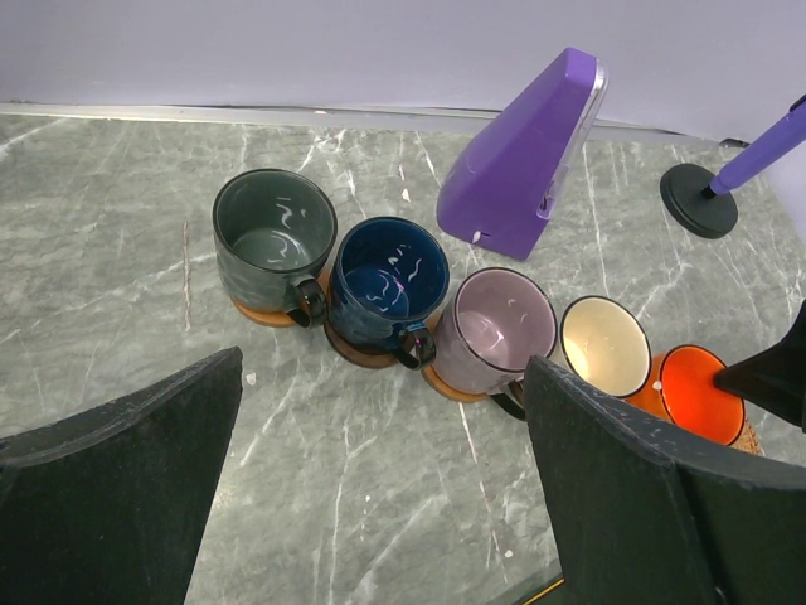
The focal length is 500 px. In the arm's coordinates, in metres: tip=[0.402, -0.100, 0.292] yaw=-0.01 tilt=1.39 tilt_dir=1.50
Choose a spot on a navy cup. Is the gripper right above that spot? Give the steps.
Navy cup: pixel (391, 277)
Going straight down, the gripper lands at: (291, 488)
Error right in the picture ≈ 0.063 m
Error up in the picture ≈ 0.176 m
Picture right, in the arm's axes = (cos(yaw), sin(yaw)) = (cos(-0.01), sin(-0.01)) = (1.000, -0.010)
Picture up, in the arm's axes = (-sin(yaw), cos(yaw)) = (0.010, 1.000)
Move = error right × picture right + error up × picture up = 0.063 × (1.000, -0.010) + 0.176 × (0.010, 1.000) = (0.065, 0.175) m
Goal = tip + move = (0.402, -0.100) + (0.065, 0.175) = (0.467, 0.075) m
Distance to move = √(0.065² + 0.175²) = 0.187 m
Lined up (within 0.02 m)? 0.187 ≥ 0.02, so no
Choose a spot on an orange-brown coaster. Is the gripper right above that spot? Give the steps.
Orange-brown coaster: pixel (272, 320)
Going straight down, the gripper lands at: (291, 488)
Error right in the picture ≈ -0.032 m
Error up in the picture ≈ 0.133 m
Picture right, in the arm's axes = (cos(yaw), sin(yaw)) = (cos(-0.01), sin(-0.01)) = (1.000, -0.010)
Picture up, in the arm's axes = (-sin(yaw), cos(yaw)) = (0.010, 1.000)
Move = error right × picture right + error up × picture up = -0.032 × (1.000, -0.010) + 0.133 × (0.010, 1.000) = (-0.031, 0.133) m
Goal = tip + move = (0.402, -0.100) + (-0.031, 0.133) = (0.371, 0.033) m
Distance to move = √((-0.031)² + 0.133²) = 0.137 m
Lined up (within 0.02 m)? 0.137 ≥ 0.02, so no
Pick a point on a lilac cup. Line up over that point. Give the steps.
Lilac cup: pixel (499, 320)
Going straight down, the gripper lands at: (291, 488)
Error right in the picture ≈ 0.165 m
Error up in the picture ≈ 0.147 m
Picture right, in the arm's axes = (cos(yaw), sin(yaw)) = (cos(-0.01), sin(-0.01)) = (1.000, -0.010)
Picture up, in the arm's axes = (-sin(yaw), cos(yaw)) = (0.010, 1.000)
Move = error right × picture right + error up × picture up = 0.165 × (1.000, -0.010) + 0.147 × (0.010, 1.000) = (0.166, 0.145) m
Goal = tip + move = (0.402, -0.100) + (0.166, 0.145) = (0.568, 0.045) m
Distance to move = √(0.166² + 0.145²) = 0.220 m
Lined up before the move (within 0.02 m)? 0.220 ≥ 0.02, so no
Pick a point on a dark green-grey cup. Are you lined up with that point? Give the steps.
Dark green-grey cup: pixel (275, 226)
Going straight down, the gripper lands at: (291, 488)
Error right in the picture ≈ -0.043 m
Error up in the picture ≈ 0.207 m
Picture right, in the arm's axes = (cos(yaw), sin(yaw)) = (cos(-0.01), sin(-0.01)) = (1.000, -0.010)
Picture up, in the arm's axes = (-sin(yaw), cos(yaw)) = (0.010, 1.000)
Move = error right × picture right + error up × picture up = -0.043 × (1.000, -0.010) + 0.207 × (0.010, 1.000) = (-0.041, 0.207) m
Goal = tip + move = (0.402, -0.100) + (-0.041, 0.207) = (0.361, 0.107) m
Distance to move = √((-0.041)² + 0.207²) = 0.211 m
Lined up (within 0.02 m)? 0.211 ≥ 0.02, so no
